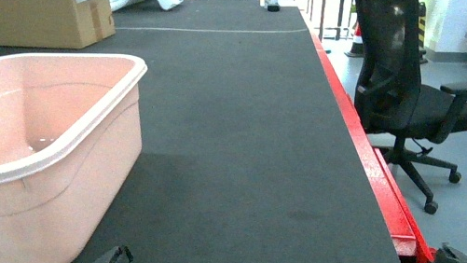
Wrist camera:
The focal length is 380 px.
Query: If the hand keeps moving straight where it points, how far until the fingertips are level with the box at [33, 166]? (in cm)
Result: 16.4
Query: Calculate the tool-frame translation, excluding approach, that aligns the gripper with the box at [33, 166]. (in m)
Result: left by 0.168, down by 0.064
